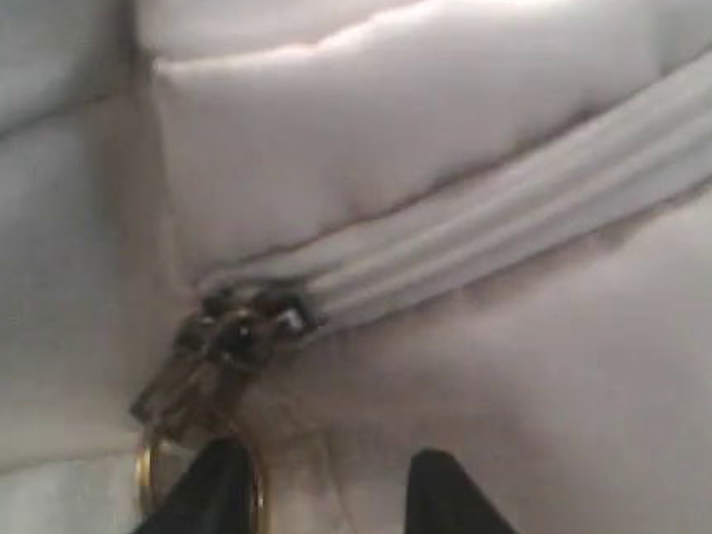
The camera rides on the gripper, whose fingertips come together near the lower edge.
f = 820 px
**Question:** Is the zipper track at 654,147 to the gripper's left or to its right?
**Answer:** right

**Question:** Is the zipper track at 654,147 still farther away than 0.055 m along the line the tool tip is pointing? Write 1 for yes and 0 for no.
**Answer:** 0

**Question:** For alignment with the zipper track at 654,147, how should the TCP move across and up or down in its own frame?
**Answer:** right: 0.051 m, up: 0.048 m

